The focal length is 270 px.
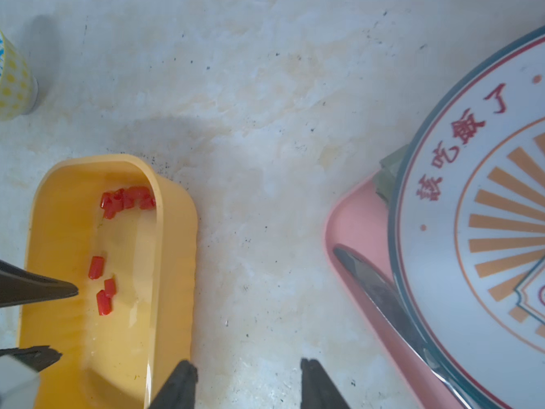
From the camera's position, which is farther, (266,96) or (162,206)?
(266,96)

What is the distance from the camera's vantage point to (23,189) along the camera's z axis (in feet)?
1.189

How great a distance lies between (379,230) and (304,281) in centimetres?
6.6

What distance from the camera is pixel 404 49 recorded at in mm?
213

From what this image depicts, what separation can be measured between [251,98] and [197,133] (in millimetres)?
63

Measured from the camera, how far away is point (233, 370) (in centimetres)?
22.9

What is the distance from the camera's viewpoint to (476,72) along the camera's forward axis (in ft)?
0.520

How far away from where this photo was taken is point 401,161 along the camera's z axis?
0.169 m

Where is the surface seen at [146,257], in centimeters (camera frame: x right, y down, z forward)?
(-13.0, 5.1, 27.1)

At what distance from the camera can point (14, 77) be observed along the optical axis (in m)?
0.322

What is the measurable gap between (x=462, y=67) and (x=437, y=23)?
3.6 cm

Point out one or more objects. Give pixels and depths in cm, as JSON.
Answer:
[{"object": "pink tray", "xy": [354, 220], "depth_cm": 20.5}, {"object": "knife", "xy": [383, 300], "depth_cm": 19.2}, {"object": "printed plate", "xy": [541, 204], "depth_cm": 16.3}, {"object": "box wall", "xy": [177, 246], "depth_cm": 20.6}]

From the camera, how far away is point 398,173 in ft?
0.556

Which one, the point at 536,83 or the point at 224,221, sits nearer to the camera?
the point at 536,83

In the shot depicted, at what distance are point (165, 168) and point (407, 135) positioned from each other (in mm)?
219

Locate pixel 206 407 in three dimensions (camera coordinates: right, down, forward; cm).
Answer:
(-5.9, 16.6, 23.5)

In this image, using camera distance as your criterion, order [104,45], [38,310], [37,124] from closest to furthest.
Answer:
1. [38,310]
2. [104,45]
3. [37,124]

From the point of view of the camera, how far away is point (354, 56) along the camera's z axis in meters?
0.225
